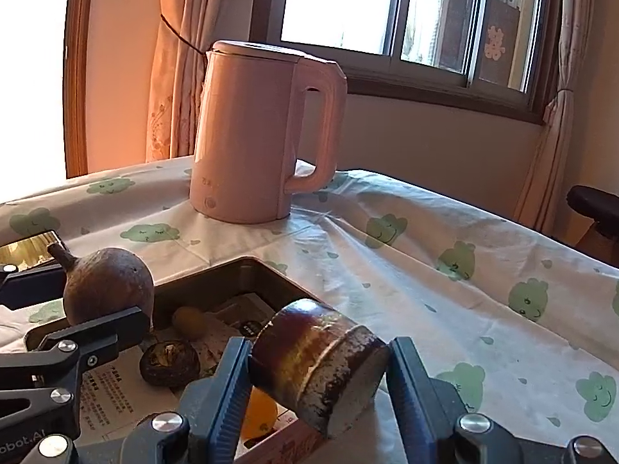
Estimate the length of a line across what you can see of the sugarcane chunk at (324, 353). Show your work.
Physical size ≈ 3.0 cm
Opposite edges: (285, 407), (351, 319)
Apparent size = √((351 - 285)² + (407 - 319)²) = 110 px
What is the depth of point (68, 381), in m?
0.115
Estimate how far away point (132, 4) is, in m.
0.828
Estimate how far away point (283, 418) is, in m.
0.235
